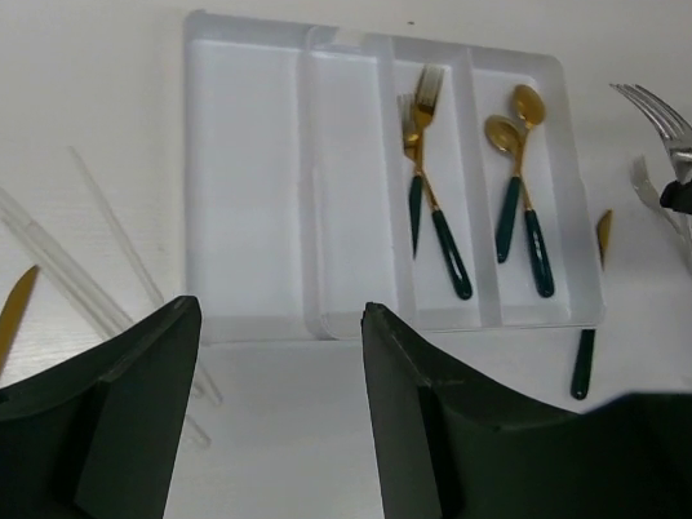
How far is the fingertip position from the white tray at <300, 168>, in metres? Use a full sentence.
Answer:
Measured from the fingertips, the white tray is 0.307 meters away.
How far is the fingertip position from the teal handle at <457, 271>, in metres? Use a full sentence.
Answer:
Measured from the fingertips, the teal handle at <457, 271> is 0.335 meters away.
How far is the fingertip position from the silver fork at <681, 140>, in metres? Use a full sentence.
Answer:
Measured from the fingertips, the silver fork at <681, 140> is 0.256 meters away.
How far is the fingertip position from the dark-handled utensil at <580, 381>, in metres? Use a full sentence.
Answer:
Measured from the fingertips, the dark-handled utensil at <580, 381> is 0.433 meters away.
